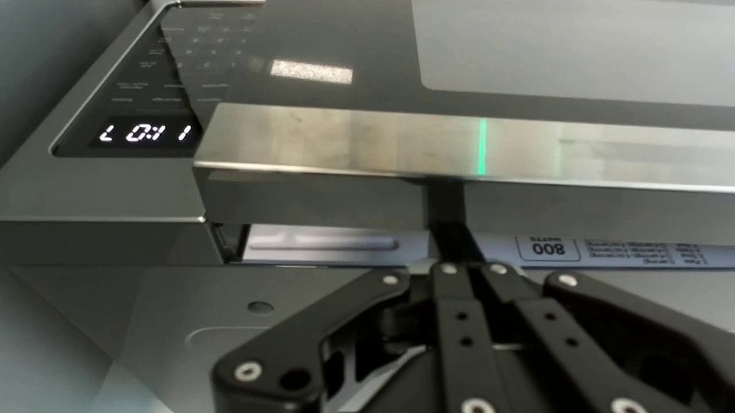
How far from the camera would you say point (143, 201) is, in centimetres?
17.5 cm from the camera.

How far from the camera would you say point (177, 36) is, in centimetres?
27.3 cm from the camera.

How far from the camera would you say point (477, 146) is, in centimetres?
15.6 cm from the camera.

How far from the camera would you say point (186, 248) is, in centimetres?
18.0 cm from the camera.

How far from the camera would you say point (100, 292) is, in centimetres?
20.6 cm from the camera.

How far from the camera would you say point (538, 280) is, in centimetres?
19.2 cm from the camera.

